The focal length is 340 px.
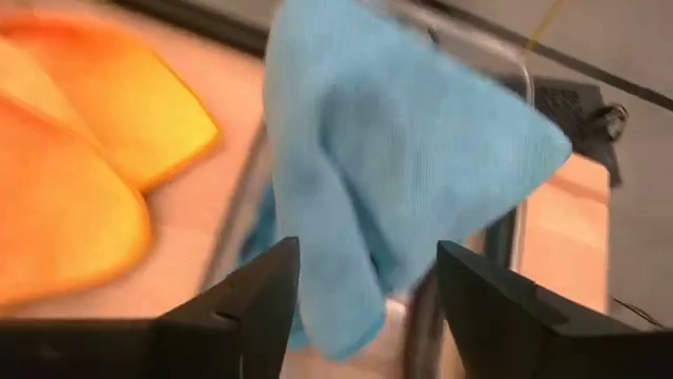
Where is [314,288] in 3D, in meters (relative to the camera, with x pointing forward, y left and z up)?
(0.157, 0.010, -0.045)

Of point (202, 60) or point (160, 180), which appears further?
point (202, 60)

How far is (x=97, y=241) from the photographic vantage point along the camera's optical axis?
21.3cm

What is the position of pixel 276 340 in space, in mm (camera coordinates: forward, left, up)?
(79, 14, -34)

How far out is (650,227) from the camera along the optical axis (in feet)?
4.452

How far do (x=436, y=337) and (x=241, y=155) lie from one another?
203 millimetres

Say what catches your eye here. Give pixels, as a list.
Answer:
- blue microfiber towel (400,147)

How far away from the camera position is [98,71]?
0.247 m

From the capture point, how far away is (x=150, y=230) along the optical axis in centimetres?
24.1

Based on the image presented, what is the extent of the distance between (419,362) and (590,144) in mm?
753

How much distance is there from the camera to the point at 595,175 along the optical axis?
1.128ft

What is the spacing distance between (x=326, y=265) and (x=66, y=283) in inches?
6.55

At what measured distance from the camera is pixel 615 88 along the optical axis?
1.588 metres

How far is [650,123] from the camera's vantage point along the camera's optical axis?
1532 mm

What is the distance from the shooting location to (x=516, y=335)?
66 millimetres

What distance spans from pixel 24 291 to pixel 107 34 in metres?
0.182

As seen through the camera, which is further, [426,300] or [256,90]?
[256,90]
